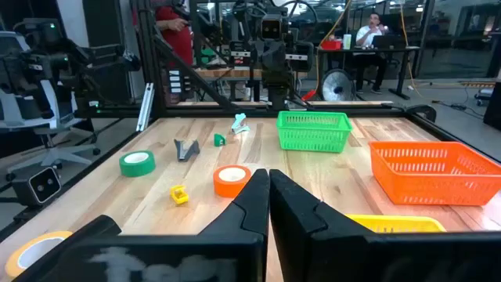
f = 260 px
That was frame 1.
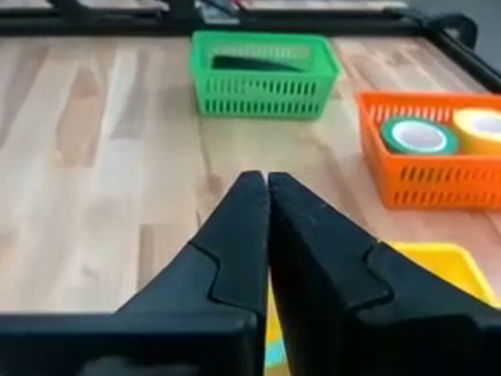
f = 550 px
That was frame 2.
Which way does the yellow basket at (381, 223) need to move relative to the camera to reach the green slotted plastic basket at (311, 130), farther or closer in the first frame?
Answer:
farther
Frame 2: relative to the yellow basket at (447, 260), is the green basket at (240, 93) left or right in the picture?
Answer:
left
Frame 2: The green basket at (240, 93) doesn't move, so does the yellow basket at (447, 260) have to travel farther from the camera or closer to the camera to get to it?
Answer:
farther
